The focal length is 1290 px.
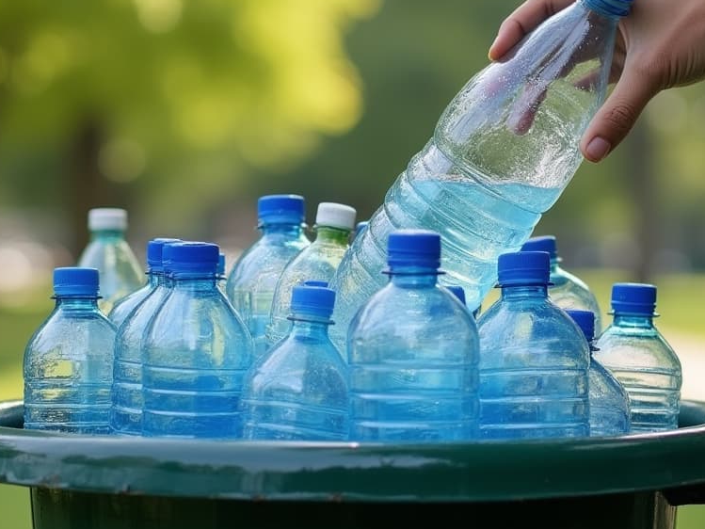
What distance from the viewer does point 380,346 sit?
74.6 inches

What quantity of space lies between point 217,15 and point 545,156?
1733cm

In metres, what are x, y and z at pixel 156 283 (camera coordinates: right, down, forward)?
(-0.36, 0.04, 2.35)

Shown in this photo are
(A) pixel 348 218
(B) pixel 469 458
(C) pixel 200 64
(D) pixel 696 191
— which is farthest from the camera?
(D) pixel 696 191

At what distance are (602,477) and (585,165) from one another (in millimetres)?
32295

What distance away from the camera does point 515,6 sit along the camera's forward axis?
27.9m

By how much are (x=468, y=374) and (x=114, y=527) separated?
562 mm

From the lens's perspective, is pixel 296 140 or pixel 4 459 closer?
pixel 4 459

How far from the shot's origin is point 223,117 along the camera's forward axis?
72.7 feet

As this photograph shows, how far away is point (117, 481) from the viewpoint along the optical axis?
177 cm

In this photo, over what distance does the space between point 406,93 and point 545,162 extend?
28087 mm

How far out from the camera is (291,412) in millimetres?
1911

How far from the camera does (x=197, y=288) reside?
2.07 meters

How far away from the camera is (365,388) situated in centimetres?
191

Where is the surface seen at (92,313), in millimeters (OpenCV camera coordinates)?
(-456, 87, 2254)

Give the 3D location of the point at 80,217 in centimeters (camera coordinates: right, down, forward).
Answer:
(-507, -87, 2394)

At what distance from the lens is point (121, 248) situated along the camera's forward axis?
124 inches

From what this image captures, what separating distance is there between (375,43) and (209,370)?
2903 cm

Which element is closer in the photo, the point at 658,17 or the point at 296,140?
the point at 658,17

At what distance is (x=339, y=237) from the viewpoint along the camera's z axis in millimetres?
2486

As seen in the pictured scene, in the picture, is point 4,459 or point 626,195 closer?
point 4,459

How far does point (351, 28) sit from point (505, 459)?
1190 inches

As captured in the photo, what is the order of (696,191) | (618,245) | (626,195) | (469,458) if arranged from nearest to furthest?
(469,458), (626,195), (696,191), (618,245)
